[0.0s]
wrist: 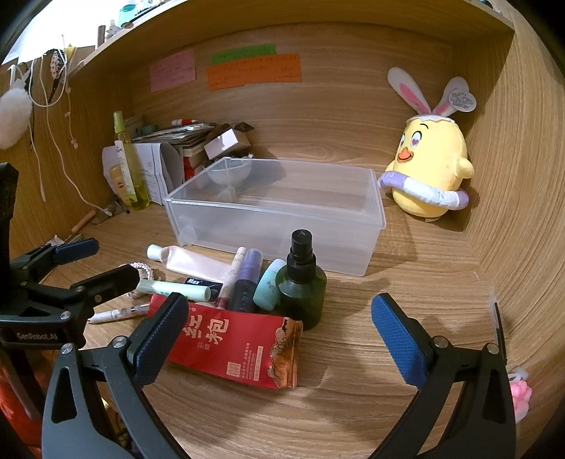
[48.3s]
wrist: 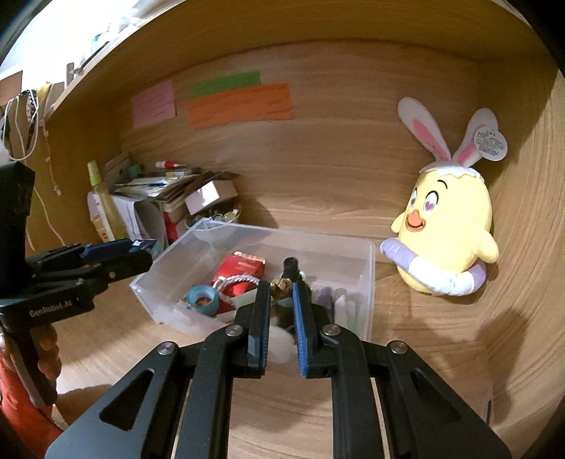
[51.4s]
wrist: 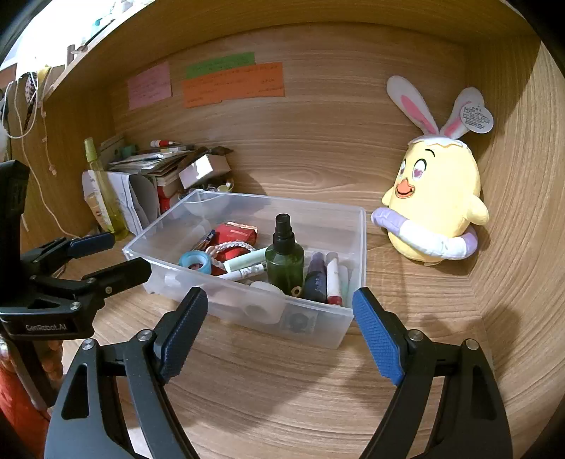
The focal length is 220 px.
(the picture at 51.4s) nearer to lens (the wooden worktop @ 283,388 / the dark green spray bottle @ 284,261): The wooden worktop
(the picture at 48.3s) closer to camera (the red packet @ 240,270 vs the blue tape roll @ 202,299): The blue tape roll
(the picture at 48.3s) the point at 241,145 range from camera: 15 in
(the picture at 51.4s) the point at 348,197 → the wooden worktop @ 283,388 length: 13 in
